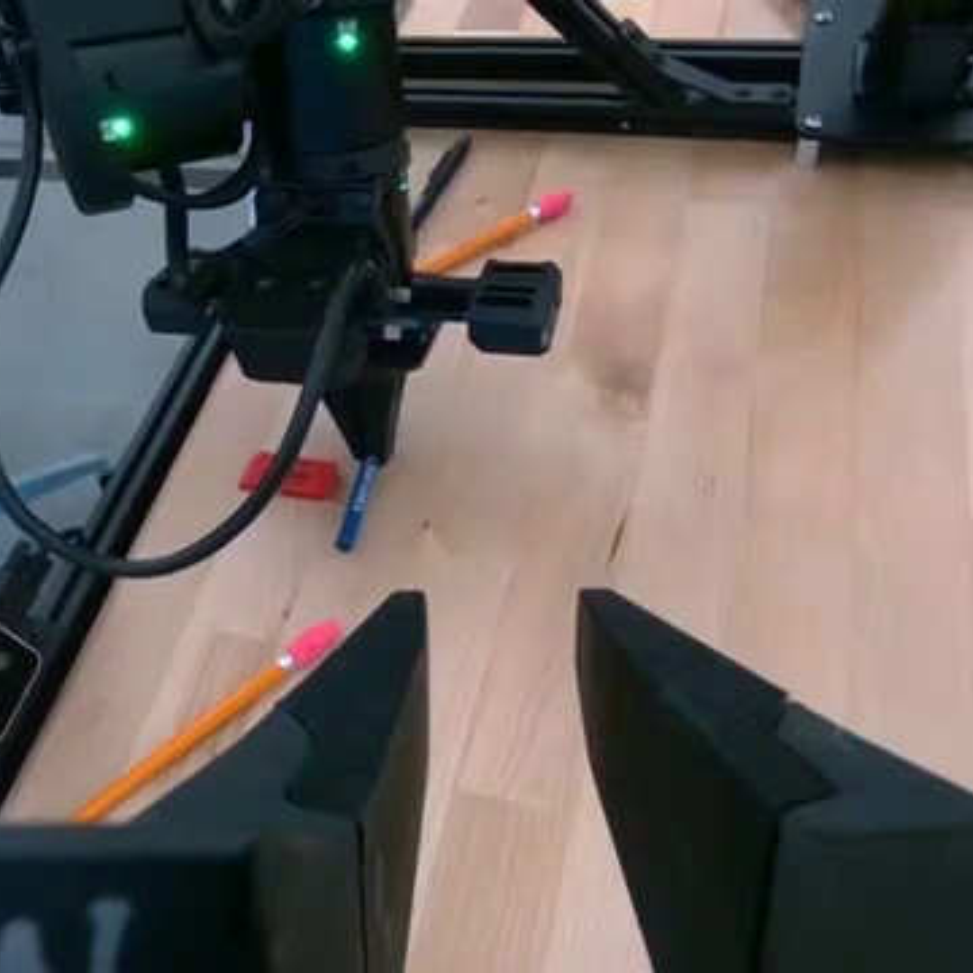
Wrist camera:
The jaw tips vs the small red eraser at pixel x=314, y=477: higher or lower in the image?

Lower.

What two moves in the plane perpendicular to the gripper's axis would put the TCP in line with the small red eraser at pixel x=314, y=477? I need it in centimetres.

Left: 6.9 centimetres, down: 9.5 centimetres.

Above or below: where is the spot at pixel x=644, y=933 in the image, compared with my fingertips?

Below.

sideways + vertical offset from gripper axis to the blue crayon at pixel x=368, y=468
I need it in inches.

Left: 1.6 inches, down: 3.5 inches.

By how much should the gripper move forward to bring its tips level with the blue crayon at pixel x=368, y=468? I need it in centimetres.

~31.0 centimetres.

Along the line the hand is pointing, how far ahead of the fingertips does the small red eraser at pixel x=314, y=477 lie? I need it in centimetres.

~31.5 centimetres.

